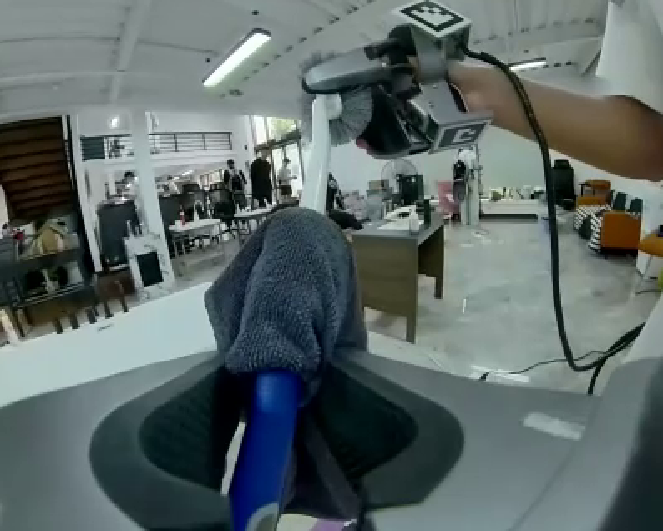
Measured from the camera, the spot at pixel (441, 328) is 1.95 meters away.
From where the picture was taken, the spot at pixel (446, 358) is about 1.64 meters away.
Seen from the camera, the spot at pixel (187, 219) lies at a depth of 3.39 meters.
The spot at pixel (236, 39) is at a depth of 1.96 meters.
